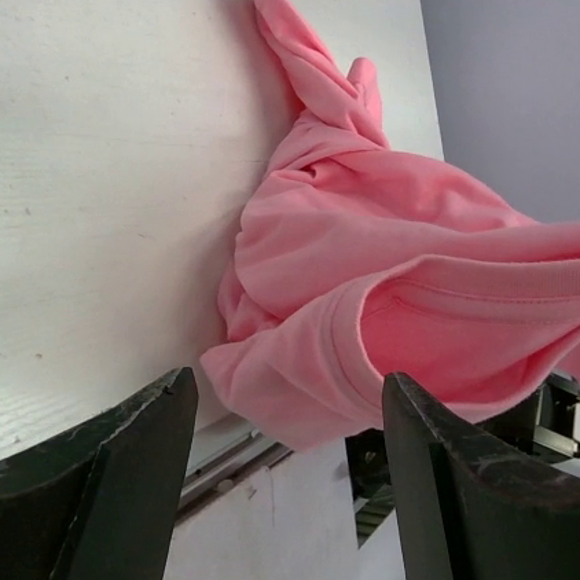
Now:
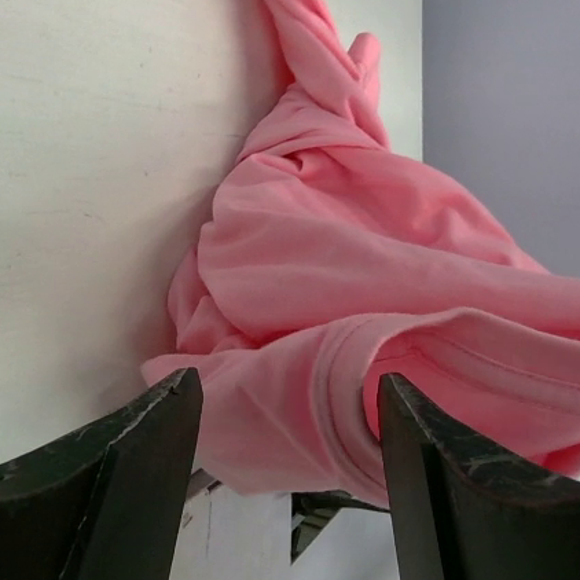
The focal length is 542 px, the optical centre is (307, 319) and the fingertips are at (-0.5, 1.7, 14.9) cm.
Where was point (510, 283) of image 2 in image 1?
[476, 233]
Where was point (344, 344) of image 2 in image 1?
[338, 304]
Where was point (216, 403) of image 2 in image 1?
[252, 376]
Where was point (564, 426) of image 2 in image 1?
[519, 336]
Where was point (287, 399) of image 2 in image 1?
[300, 360]
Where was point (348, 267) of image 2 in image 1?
[344, 244]
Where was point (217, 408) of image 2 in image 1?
[253, 380]
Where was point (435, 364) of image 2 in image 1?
[413, 307]
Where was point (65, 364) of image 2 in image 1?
[138, 363]
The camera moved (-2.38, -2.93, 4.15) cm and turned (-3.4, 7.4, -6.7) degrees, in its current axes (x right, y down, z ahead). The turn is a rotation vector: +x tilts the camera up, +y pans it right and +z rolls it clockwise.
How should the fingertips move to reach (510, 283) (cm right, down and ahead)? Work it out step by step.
Same point in image 1: (476, 233)
Lens distortion: small
With the camera's turn undone = (476, 233) rotated by (3.4, -7.4, 6.7) degrees = (414, 219)
Disparity in x = 414 - 510 = -96 px
Pixels from centre = 414 - 307 = 107 px
Depth = (focal length * move right - pixels from centre * move ahead) / disparity = (542 * (-2.38) - 107 * 4.15) / (-96) = (-1289.96 - 444.05) / (-96) = -1734.01 / (-96) = 18.1 cm
Right of the camera = (x - centre x) * depth / focal length = (510 - 307) * 18.1 / 542 = 6.8 cm
Down from the camera = (y - centre y) * depth / focal length = (283 - 319) * 18.1 / 542 = -1.2 cm
From the fingertips = (right, down, depth) - fingertips = (6.8, -1.2, 18.1) - (-0.5, 1.7, 14.9) = (7.3, -2.9, 3.2) cm
Between the fingers? no
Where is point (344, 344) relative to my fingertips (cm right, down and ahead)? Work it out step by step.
Same point in image 1: (338, 304)
Lens distortion: small
With the camera's turn undone = (338, 304) rotated by (3.4, -7.4, 6.7) degrees = (271, 271)
Disparity in x = 271 - 344 = -73 px
Pixels from centre = 271 - 307 = -36 px
Depth = (focal length * move right - pixels from centre * move ahead) / disparity = (542 * (-2.38) - (-36) * 4.15) / (-73) = (-1289.96 - (-149.4)) / (-73) = -1140.56 / (-73) = 15.6 cm
Right of the camera = (x - centre x) * depth / focal length = (344 - 307) * 15.6 / 542 = 1.1 cm
Down from the camera = (y - centre y) * depth / focal length = (344 - 319) * 15.6 / 542 = 0.7 cm
From the fingertips = (right, down, depth) - fingertips = (1.1, 0.7, 15.6) - (-0.5, 1.7, 14.9) = (1.6, -1.0, 0.7) cm
Between the fingers? maybe
